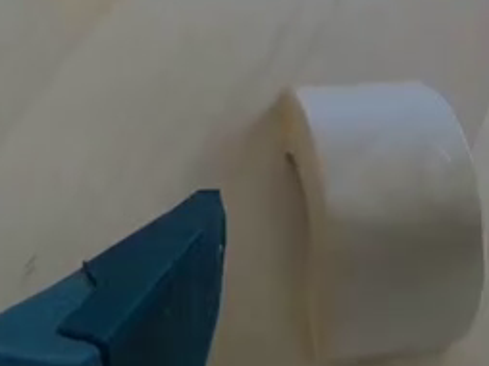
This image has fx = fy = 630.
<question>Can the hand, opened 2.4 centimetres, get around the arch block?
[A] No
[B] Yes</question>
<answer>A</answer>
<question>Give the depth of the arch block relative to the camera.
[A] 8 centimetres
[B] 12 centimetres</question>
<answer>B</answer>
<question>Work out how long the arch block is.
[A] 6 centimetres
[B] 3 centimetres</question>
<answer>A</answer>
